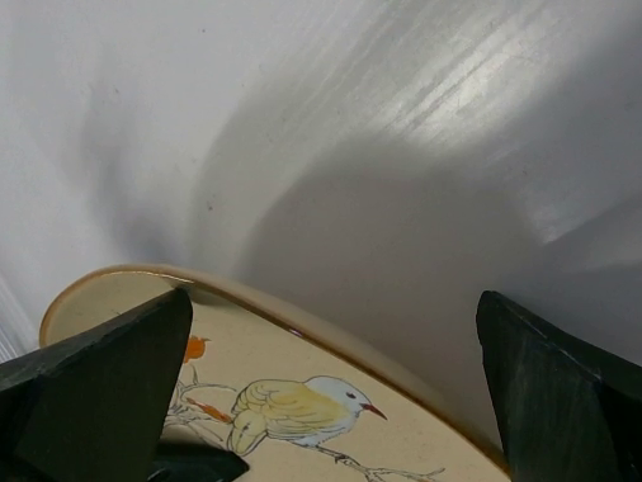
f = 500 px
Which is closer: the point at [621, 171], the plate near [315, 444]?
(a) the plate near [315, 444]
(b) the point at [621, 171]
b
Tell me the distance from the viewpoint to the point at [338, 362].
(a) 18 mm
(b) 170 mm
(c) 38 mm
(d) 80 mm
b
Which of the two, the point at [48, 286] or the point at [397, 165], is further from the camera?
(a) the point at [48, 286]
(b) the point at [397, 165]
a
